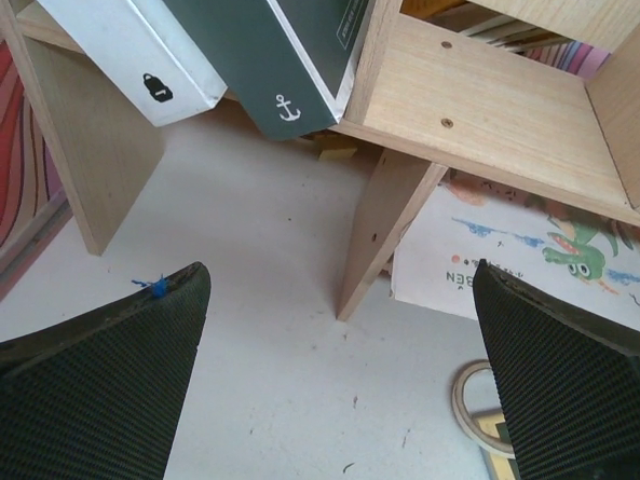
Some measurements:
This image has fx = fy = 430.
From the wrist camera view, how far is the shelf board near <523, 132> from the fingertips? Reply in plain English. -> Looks like 19.5 cm.
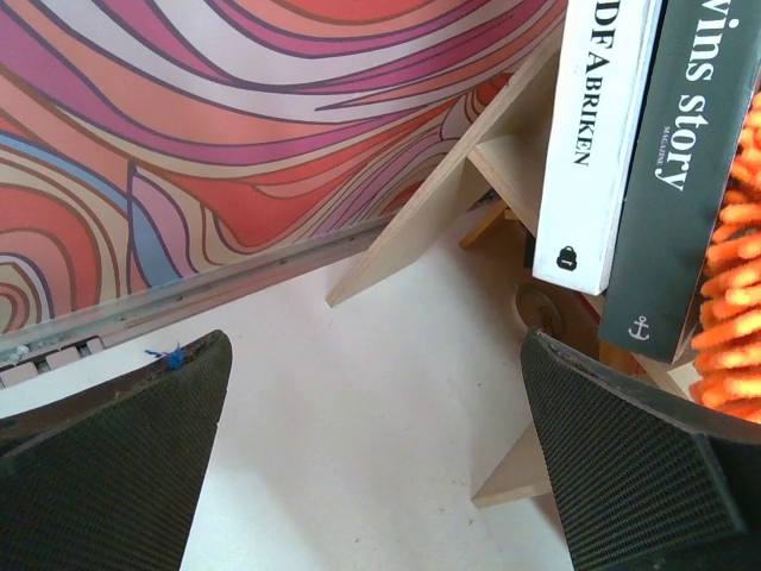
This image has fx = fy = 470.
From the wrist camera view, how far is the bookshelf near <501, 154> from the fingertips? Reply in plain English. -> Looks like 21.8 cm.
